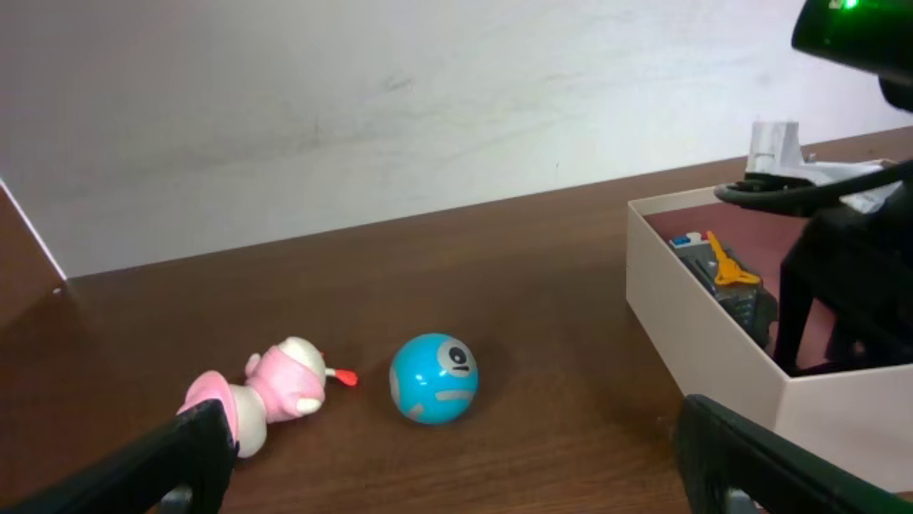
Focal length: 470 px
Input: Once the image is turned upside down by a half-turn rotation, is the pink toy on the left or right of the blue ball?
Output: right
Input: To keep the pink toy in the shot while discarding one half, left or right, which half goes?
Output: right
